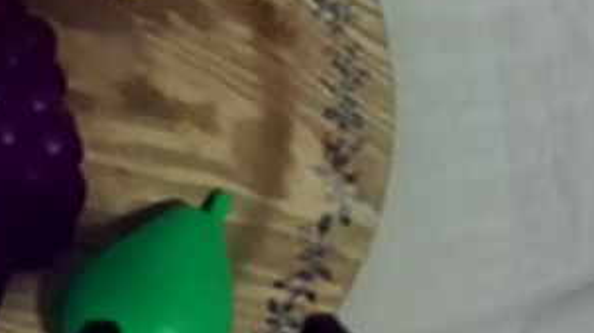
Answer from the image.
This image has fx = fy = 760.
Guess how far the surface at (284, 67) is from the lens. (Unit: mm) 337
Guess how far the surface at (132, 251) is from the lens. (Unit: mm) 286
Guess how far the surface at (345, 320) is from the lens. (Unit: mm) 367
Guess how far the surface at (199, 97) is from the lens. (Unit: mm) 328
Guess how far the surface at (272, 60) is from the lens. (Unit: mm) 336
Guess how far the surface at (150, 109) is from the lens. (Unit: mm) 321
